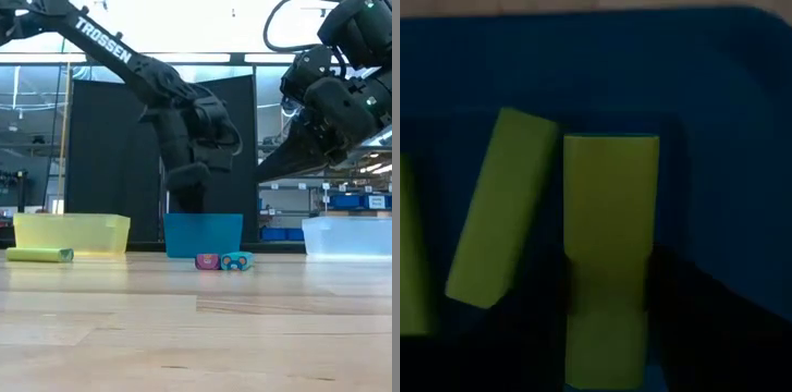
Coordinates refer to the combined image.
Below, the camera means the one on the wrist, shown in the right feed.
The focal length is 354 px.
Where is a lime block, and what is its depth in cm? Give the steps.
Location: (611, 196)
Opposite edges: (570, 261), (647, 261)
Apparent size = 647 - 570 = 77 px
Real size ≈ 2.1 cm
Distance = focal length * real size / apparent size = 354 * 2.1 / 77 = 9.7 cm
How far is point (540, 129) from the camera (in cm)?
12.0
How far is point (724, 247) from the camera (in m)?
0.134
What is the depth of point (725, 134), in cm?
13.2
